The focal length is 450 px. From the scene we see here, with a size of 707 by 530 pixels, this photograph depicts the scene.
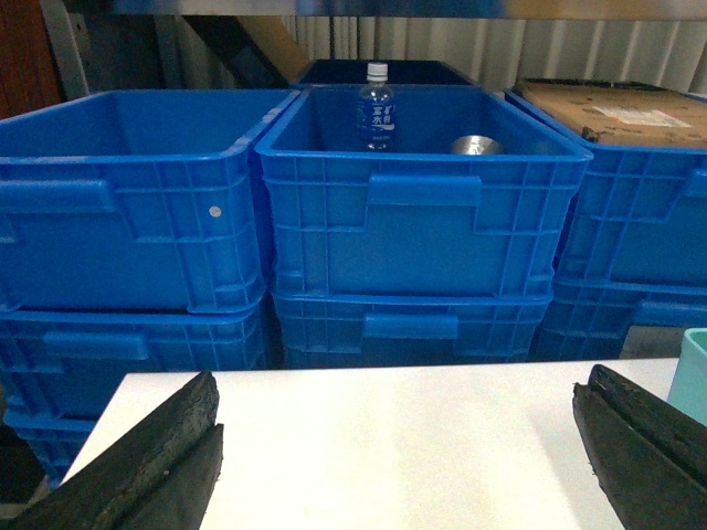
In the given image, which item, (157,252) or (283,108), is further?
(283,108)

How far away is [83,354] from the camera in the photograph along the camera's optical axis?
18.22 inches

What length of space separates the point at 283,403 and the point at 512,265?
26.9 centimetres

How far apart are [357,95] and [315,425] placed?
562 mm

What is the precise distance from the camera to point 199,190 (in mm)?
383

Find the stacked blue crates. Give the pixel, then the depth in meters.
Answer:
(420, 211), 0.430 meters

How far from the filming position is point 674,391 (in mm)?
364

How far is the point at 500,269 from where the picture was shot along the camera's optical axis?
46.7 cm

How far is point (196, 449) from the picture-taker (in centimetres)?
8.8

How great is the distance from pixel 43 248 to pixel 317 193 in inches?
10.26

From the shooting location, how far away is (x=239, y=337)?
18.22 inches

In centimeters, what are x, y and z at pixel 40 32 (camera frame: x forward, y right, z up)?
(66.4, -48.0, 36.5)

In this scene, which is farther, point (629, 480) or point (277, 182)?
point (277, 182)

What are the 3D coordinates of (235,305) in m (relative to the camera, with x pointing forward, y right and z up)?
(0.447, -0.127, -0.029)

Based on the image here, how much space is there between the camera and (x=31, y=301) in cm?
45.2

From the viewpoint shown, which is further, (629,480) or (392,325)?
(392,325)

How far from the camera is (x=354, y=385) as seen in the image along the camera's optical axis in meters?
0.440

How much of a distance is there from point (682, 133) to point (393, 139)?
39.1 centimetres
